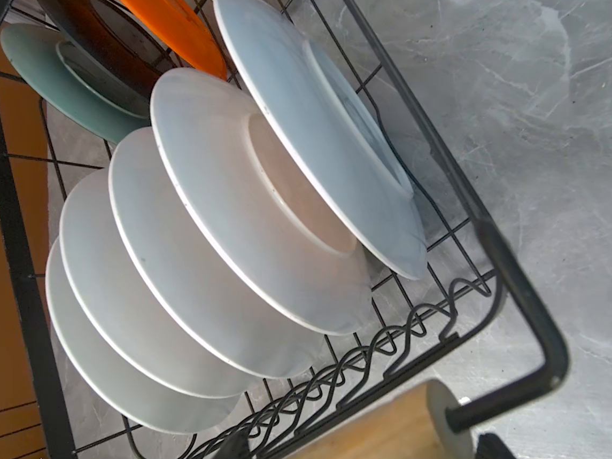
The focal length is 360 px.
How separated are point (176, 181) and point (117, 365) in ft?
0.402

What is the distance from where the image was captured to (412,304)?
0.897 ft

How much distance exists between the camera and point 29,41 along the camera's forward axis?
1.118 ft

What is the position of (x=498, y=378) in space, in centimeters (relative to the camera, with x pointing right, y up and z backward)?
(13.7, -9.9, -23.1)

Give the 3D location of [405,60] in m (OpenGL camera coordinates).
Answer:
(0.084, 0.131, -0.293)

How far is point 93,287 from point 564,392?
284mm

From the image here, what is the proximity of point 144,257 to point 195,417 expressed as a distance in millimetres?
122

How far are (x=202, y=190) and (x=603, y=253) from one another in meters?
0.235

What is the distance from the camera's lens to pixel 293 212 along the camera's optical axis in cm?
18.6

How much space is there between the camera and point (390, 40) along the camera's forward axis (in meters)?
0.303

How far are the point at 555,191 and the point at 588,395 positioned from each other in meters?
0.126

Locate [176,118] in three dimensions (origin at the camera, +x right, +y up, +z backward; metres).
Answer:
(-0.057, 0.047, -0.181)

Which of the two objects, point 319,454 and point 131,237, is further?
point 131,237

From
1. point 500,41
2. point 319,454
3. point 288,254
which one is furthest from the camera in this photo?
point 500,41

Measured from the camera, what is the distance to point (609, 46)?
8.10 inches

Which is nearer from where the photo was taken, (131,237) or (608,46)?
(131,237)

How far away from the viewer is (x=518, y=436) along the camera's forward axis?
0.724 feet

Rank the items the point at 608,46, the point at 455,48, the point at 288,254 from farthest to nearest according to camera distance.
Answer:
1. the point at 455,48
2. the point at 608,46
3. the point at 288,254

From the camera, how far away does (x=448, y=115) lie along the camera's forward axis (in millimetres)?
268

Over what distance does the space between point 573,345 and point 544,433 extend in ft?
0.194

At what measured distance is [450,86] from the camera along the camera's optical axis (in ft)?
0.881

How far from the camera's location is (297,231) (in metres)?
0.185
